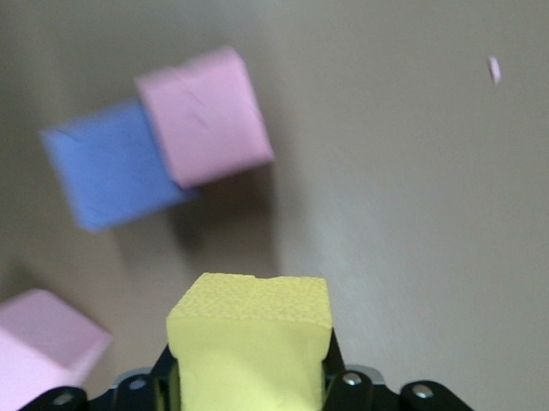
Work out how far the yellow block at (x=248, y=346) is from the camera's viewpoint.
13.7 cm.
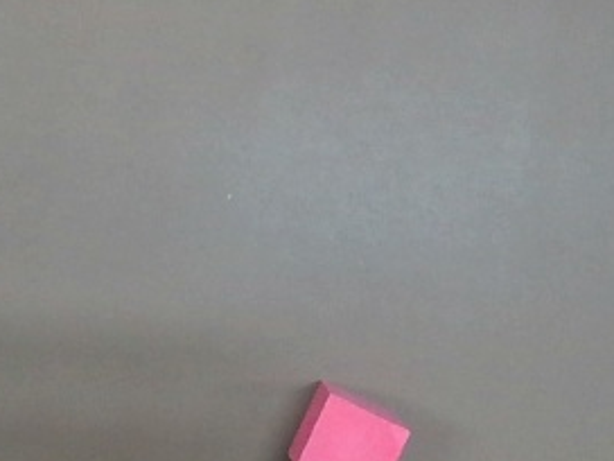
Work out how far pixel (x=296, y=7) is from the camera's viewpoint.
64.4 cm.
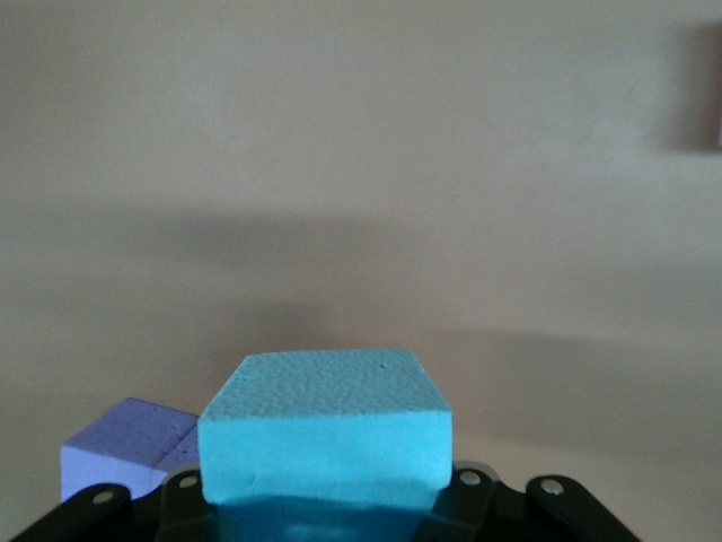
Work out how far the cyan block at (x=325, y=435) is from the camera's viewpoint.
9.8 cm.
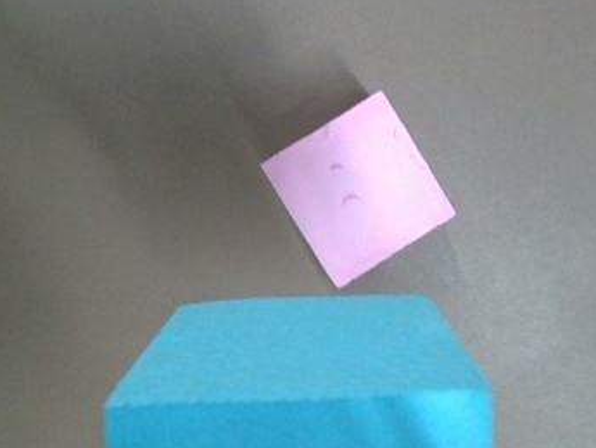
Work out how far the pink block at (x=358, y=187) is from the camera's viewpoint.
27.8 cm.
